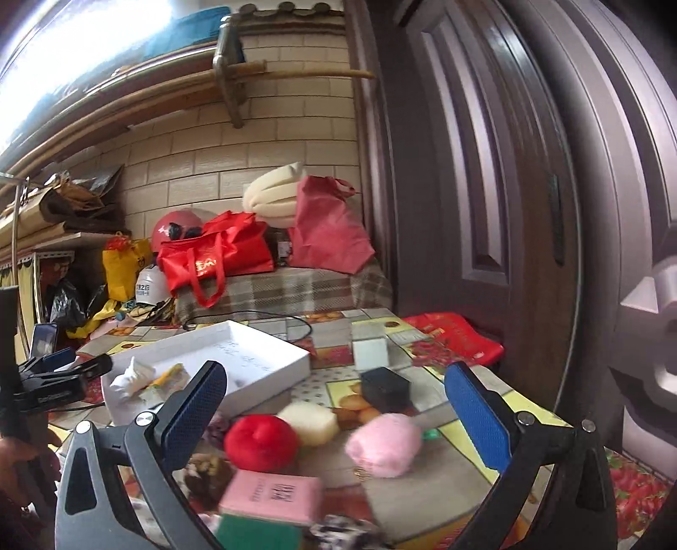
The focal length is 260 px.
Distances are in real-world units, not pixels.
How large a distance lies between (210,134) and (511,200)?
1.261 m

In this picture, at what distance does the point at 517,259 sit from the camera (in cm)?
50.8

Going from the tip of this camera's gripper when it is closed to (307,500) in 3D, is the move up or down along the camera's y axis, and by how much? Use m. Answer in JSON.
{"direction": "down", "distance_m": 0.117}

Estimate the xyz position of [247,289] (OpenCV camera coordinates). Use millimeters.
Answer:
(-280, 8, 805)

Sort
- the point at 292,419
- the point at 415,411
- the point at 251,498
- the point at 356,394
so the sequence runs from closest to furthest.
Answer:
1. the point at 251,498
2. the point at 292,419
3. the point at 415,411
4. the point at 356,394

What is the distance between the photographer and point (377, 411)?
0.984ft

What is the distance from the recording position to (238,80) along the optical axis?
25.83 inches

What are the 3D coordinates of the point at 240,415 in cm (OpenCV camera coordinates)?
(-12.1, 16.3, 28.9)

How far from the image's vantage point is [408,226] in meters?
0.833

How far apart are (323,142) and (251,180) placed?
14.97 inches

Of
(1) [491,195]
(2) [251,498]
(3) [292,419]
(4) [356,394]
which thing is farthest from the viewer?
(1) [491,195]

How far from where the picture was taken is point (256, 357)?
0.446m

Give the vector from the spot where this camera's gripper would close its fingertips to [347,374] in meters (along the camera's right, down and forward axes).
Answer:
(0.018, 0.105, 0.278)

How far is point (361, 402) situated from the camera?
321mm

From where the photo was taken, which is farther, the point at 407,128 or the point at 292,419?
the point at 407,128

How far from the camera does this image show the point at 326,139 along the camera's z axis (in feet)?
3.640

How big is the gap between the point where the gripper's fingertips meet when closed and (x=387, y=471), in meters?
0.132

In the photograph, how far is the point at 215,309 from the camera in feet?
2.593

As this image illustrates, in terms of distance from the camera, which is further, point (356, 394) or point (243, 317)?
point (243, 317)

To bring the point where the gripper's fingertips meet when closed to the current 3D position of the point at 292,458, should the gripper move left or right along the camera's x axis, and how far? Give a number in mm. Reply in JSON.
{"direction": "left", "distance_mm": 39}

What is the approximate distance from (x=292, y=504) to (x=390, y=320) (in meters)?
0.521

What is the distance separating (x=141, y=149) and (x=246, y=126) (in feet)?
1.923

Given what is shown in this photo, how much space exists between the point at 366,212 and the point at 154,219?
3.264 ft

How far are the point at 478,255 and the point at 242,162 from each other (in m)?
1.047

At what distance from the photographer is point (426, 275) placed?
2.836 ft

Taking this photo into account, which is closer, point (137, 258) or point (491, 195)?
point (491, 195)

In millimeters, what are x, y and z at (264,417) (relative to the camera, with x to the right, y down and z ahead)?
(-68, 124, 221)
